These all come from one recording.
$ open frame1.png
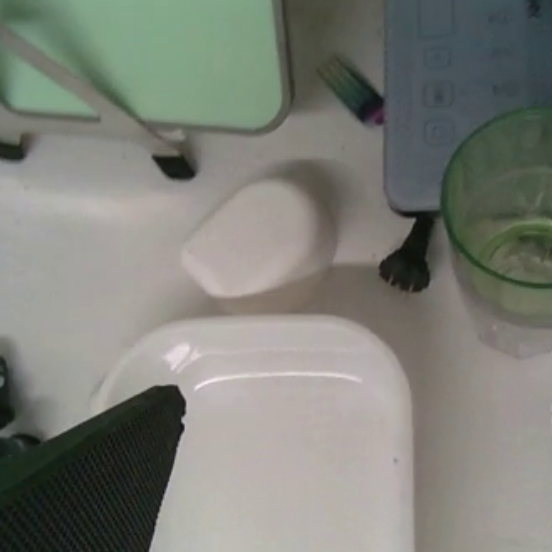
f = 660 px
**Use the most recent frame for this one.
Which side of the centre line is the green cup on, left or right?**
right

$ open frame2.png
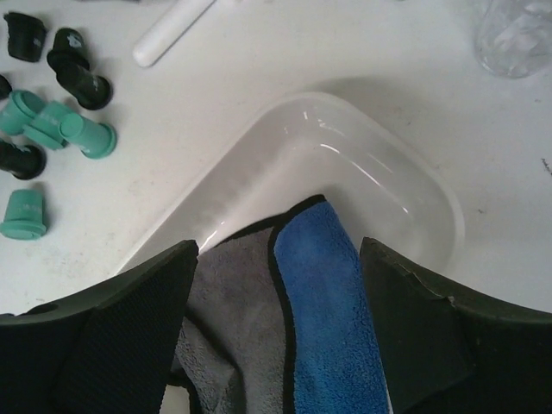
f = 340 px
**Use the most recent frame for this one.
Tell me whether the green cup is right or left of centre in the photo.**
left

